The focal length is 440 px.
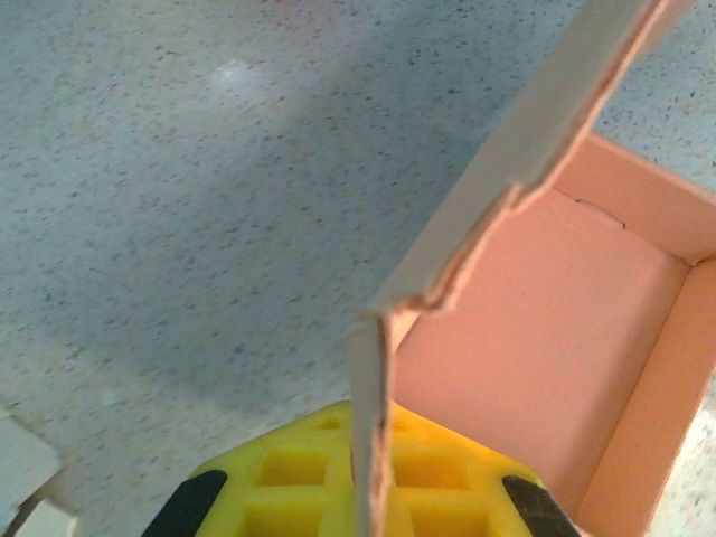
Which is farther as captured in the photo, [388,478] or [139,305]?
[139,305]

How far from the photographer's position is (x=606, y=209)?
20.8 centimetres

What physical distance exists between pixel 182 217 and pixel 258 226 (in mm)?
46

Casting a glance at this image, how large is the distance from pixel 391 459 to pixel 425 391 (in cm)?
13.8

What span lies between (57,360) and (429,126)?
24.4 centimetres

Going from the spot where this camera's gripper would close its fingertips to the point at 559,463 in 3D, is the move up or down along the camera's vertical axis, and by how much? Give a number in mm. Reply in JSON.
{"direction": "down", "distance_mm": 51}

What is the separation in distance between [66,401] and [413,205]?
21.4 cm

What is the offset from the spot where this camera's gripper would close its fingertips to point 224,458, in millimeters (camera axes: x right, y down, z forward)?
(-22, -5, -26)

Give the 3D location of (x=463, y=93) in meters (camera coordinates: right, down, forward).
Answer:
(0.062, -0.102, 0.253)

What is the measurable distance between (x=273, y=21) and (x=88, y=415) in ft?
0.846

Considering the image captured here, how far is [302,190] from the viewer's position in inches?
9.73

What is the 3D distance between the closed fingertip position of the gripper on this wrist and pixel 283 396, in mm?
136

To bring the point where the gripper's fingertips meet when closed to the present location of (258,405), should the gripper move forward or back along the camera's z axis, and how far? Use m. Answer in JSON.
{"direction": "forward", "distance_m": 0.127}

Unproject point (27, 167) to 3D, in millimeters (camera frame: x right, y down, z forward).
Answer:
(-207, -63, 269)

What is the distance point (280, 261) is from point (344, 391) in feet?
0.252

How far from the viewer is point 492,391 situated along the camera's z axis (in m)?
0.198

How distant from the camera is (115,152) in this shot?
0.266m

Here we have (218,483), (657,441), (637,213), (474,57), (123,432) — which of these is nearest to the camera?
(218,483)

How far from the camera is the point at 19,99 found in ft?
0.931

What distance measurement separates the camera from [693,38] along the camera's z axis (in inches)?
9.75

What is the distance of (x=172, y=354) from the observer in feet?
0.757

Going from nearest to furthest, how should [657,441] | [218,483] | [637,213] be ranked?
[218,483]
[657,441]
[637,213]

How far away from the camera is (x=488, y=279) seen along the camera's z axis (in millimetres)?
208

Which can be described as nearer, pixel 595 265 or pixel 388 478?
pixel 388 478

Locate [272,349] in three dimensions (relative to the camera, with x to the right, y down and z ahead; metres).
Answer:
(-0.044, 0.042, 0.226)

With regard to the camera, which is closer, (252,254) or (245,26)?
(252,254)

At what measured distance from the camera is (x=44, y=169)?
268 mm
